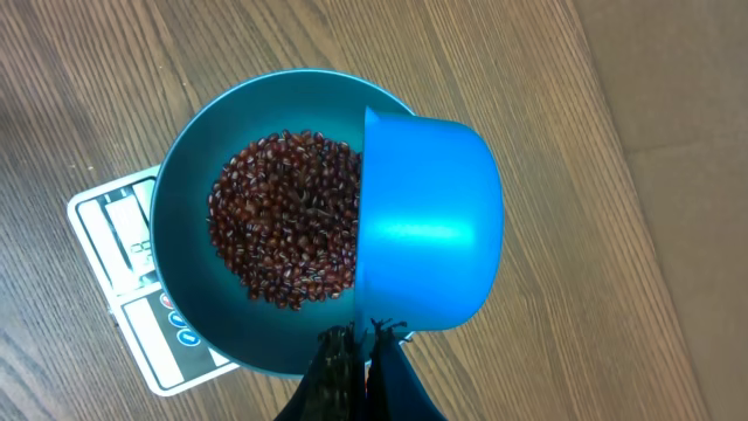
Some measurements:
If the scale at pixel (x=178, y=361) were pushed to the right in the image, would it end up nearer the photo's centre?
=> yes
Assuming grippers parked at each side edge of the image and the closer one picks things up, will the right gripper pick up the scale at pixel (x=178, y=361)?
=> no
